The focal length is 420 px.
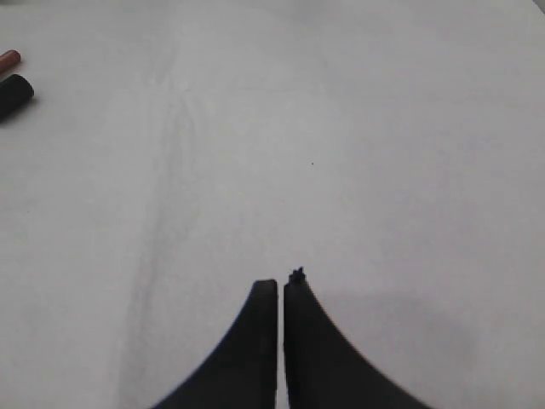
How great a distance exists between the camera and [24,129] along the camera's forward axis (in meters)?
0.278

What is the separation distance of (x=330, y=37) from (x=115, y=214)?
0.856 feet

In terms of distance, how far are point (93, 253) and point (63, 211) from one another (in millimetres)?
35

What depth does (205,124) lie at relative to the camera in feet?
0.979

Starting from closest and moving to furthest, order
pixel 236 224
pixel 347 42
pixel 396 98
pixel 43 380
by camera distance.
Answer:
1. pixel 43 380
2. pixel 236 224
3. pixel 396 98
4. pixel 347 42

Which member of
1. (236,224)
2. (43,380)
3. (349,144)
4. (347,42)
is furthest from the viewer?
(347,42)

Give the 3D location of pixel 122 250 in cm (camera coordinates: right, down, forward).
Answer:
(-8.4, 3.4, 22.7)

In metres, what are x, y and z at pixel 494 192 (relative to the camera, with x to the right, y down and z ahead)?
(0.146, 0.004, 0.284)

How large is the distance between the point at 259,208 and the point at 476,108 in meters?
0.208

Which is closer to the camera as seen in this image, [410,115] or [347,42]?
[410,115]

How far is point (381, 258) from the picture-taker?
0.242 m

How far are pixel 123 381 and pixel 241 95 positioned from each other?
0.211 m

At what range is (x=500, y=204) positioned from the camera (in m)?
0.278

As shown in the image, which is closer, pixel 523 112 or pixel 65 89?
pixel 65 89

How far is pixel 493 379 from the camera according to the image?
20.5 cm

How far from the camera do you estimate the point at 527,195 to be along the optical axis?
0.286 meters

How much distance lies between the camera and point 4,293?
0.676ft

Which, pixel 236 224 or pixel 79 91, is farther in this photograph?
pixel 79 91

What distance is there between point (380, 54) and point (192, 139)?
0.651 ft

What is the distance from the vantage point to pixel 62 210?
240 mm

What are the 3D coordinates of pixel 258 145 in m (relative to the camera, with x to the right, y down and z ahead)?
(-0.013, -0.029, 0.290)

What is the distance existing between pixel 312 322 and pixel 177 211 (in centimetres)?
16.7

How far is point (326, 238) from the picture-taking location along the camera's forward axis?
24.7cm
